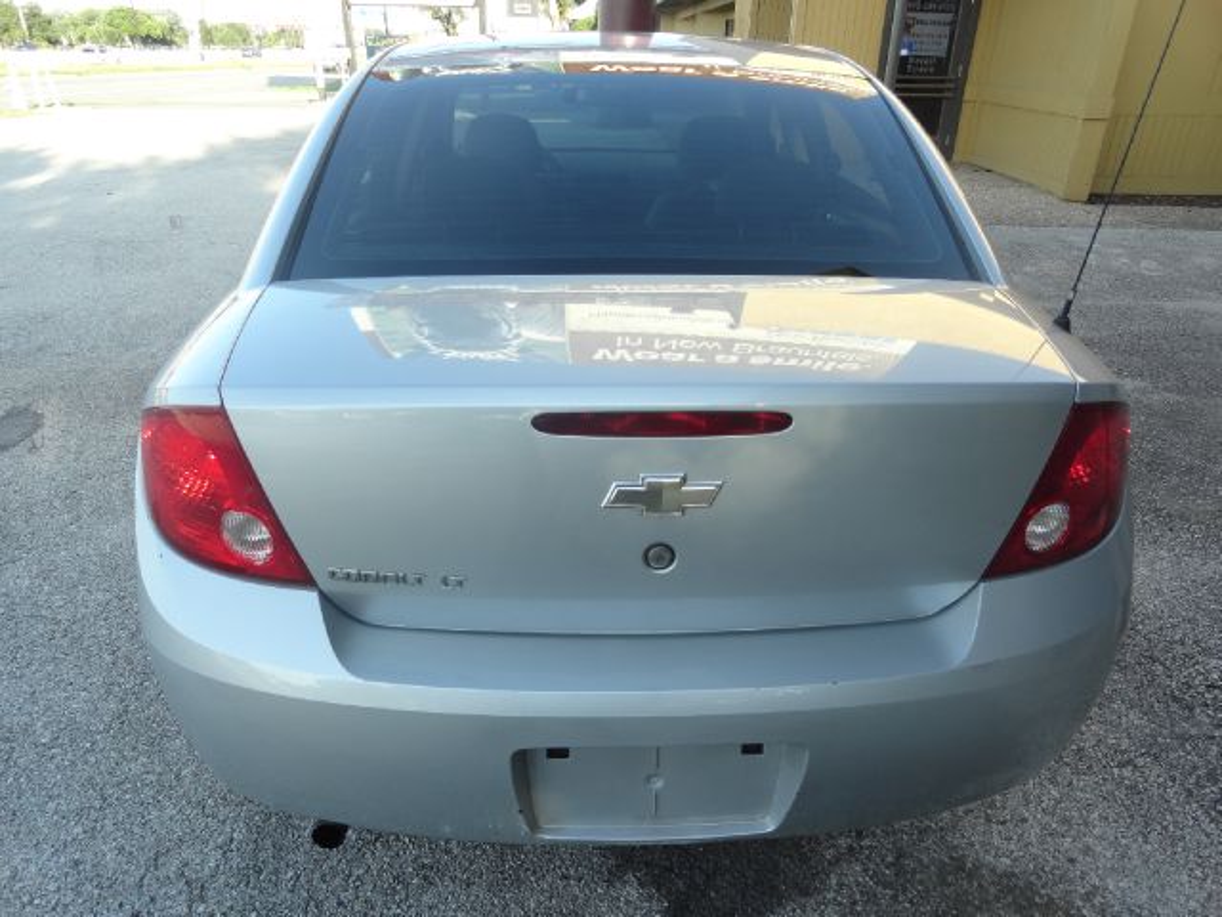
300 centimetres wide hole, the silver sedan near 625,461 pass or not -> yep
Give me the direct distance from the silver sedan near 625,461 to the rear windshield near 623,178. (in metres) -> Roughly 1.027 metres in a straight line.
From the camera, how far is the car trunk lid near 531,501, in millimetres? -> 1772 millimetres or so.
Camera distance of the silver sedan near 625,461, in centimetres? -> Estimated at 174.4 centimetres.
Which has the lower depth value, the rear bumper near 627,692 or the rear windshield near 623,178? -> The rear bumper, I think.
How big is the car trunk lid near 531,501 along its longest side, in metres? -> Probably 1.250 metres.
